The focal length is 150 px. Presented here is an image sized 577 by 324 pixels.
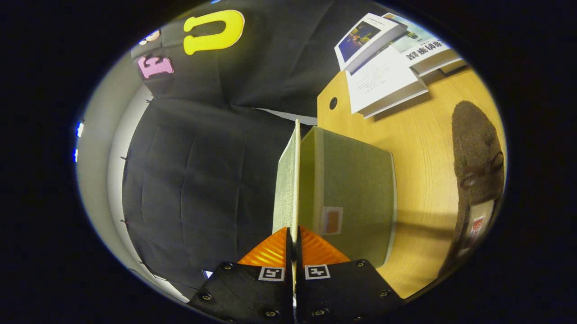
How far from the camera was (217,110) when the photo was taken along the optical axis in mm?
852

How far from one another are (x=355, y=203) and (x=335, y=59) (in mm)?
603

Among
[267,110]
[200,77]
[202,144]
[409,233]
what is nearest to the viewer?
[409,233]

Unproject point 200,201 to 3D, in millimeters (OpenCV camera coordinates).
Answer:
(-549, 226, 729)

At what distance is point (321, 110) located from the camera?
0.63 metres

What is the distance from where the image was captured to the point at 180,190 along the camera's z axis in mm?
694

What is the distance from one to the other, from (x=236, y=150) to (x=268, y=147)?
0.20 m

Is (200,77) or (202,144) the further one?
(202,144)

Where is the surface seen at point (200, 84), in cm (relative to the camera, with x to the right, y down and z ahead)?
(-57.8, -59.5, 63.6)

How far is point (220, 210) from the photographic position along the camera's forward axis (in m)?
0.76

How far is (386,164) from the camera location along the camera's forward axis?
227mm

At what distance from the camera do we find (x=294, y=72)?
1.792 feet

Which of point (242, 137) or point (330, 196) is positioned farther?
point (242, 137)

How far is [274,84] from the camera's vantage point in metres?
0.66

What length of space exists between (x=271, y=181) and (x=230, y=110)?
0.62 m

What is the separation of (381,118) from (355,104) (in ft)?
0.25

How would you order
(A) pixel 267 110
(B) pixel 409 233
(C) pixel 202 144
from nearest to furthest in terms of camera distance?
(B) pixel 409 233, (C) pixel 202 144, (A) pixel 267 110

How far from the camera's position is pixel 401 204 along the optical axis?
0.20m

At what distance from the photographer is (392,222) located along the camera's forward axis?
8.06 inches

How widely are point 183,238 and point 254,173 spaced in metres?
0.70

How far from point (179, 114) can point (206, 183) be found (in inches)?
24.23

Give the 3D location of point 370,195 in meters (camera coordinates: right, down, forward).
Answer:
(0.113, 0.048, 0.195)
